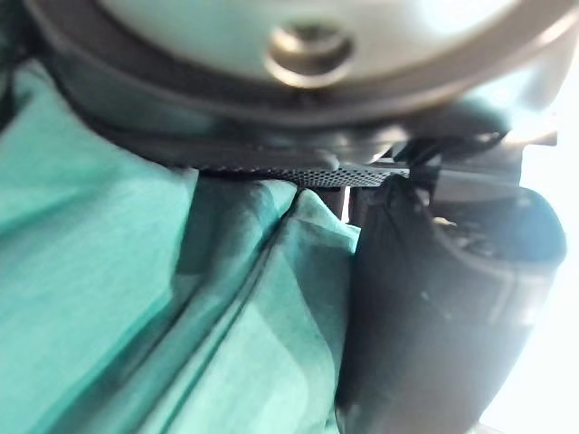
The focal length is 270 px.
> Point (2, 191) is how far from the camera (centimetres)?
4.6 centimetres
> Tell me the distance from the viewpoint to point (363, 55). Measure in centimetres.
4.5 centimetres
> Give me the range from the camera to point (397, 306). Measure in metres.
0.076 metres
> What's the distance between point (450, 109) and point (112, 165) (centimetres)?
7.3 centimetres
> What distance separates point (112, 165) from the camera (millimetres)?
62 millimetres
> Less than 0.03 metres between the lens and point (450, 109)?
no
